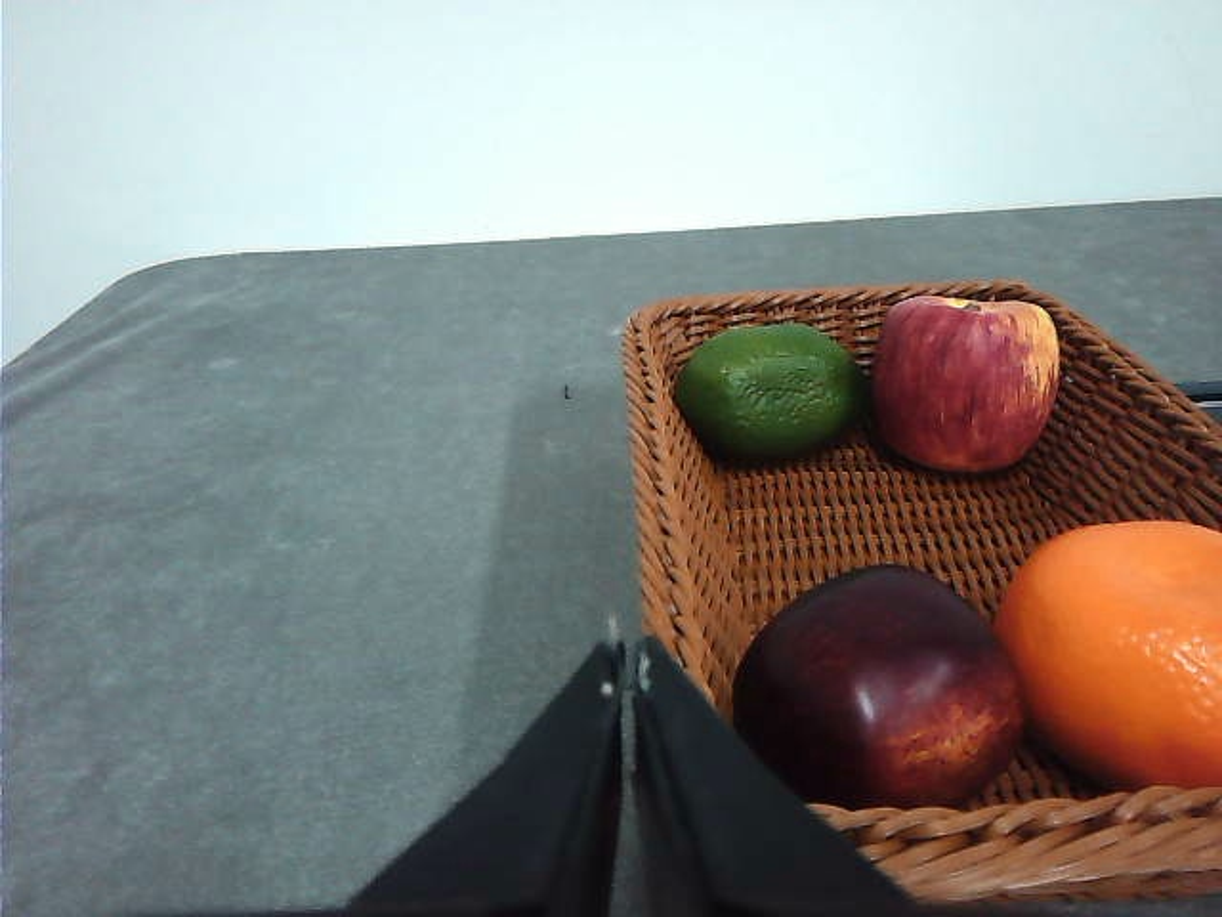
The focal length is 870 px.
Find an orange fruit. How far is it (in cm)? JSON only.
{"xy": [1119, 650], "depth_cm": 20.8}
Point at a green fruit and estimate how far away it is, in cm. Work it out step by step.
Pixel: (768, 390)
Edges: (694, 427), (846, 351)
Span in pixels = sqrt((846 - 694)^2 + (427 - 351)^2) = 170 px
True span ≈ 7.3 cm
Distance from the camera = focal length * true span / span in pixels = 870 * 7.3 / 170 = 37.4 cm
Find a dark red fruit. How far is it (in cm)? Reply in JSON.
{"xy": [881, 688], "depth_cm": 19.7}
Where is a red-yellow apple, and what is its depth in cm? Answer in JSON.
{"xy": [967, 381], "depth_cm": 33.0}
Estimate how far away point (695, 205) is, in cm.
72.4
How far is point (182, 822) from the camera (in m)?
0.253
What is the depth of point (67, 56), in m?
0.648
